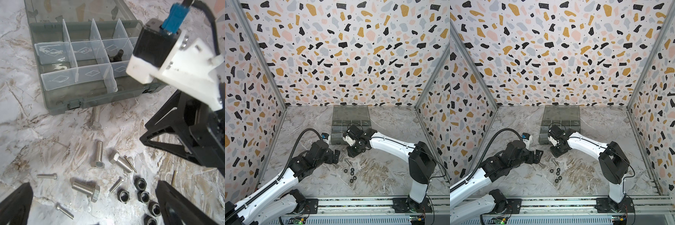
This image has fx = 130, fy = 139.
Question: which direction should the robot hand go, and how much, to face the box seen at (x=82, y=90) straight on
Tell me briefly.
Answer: Just 2.7 centimetres left and 0.6 centimetres up.

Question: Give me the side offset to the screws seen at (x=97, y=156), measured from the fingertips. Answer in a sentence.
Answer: It comes to 0.7 centimetres right.

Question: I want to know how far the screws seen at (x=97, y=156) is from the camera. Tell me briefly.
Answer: Depth: 25.3 centimetres.

